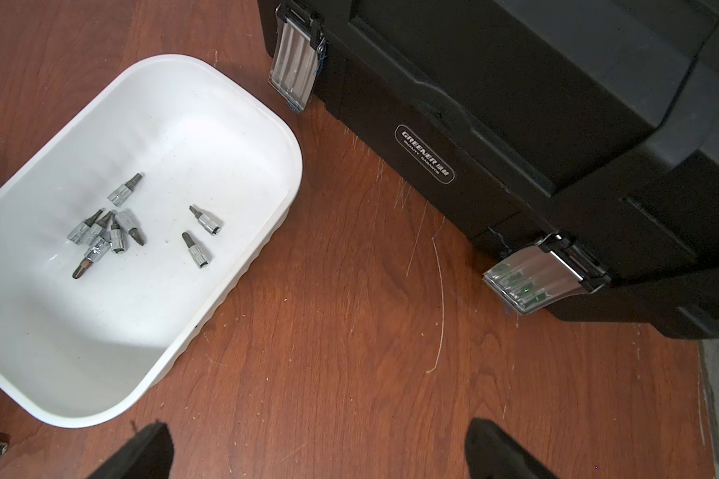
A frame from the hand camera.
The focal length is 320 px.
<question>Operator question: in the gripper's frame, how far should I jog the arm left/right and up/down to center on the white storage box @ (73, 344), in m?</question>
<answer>left: 0.202 meters, down: 0.080 meters</answer>
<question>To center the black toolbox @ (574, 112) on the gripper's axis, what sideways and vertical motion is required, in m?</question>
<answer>right: 0.122 meters, up: 0.081 meters</answer>
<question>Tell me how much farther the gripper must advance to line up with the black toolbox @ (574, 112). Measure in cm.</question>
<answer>10.6 centimeters</answer>
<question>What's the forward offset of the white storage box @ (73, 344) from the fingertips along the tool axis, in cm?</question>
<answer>13.6 centimeters</answer>
